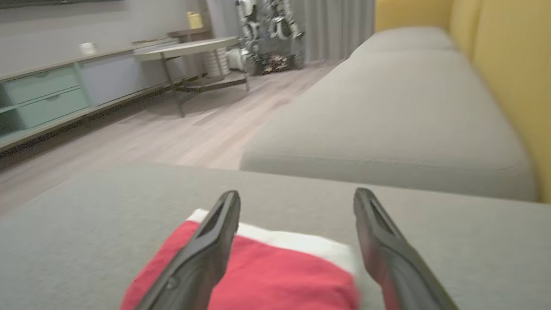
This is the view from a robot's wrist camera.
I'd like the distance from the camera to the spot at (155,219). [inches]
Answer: Roughly 13.7 inches.
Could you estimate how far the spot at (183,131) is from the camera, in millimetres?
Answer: Roughly 1866 millimetres.
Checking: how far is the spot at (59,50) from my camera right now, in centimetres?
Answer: Roughly 220.1 centimetres.
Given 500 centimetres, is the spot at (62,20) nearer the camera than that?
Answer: Yep.
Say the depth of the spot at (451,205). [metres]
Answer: Roughly 0.293 metres.
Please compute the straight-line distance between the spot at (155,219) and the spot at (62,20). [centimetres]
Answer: Roughly 258.9 centimetres.
